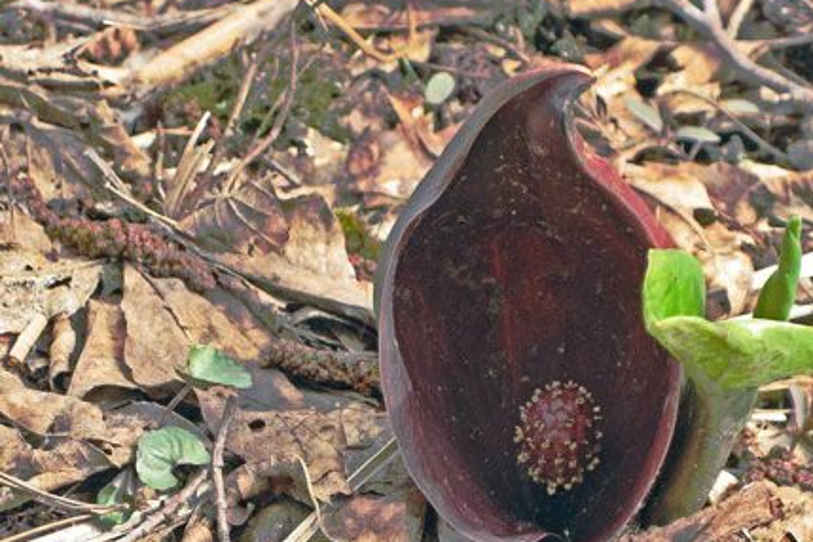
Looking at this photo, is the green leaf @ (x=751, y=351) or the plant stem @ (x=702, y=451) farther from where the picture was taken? plant stem
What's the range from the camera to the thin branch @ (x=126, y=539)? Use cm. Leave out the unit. 41.1
